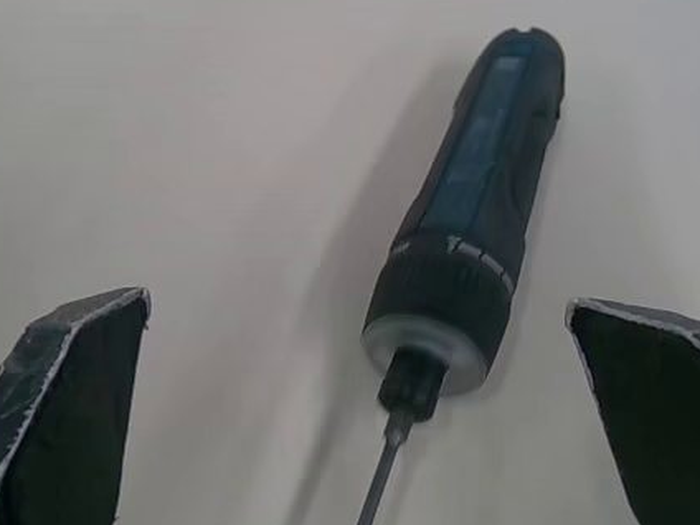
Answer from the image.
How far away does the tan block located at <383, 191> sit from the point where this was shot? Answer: I don't see a tan block.
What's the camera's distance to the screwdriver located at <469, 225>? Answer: It's 18.6 cm away.
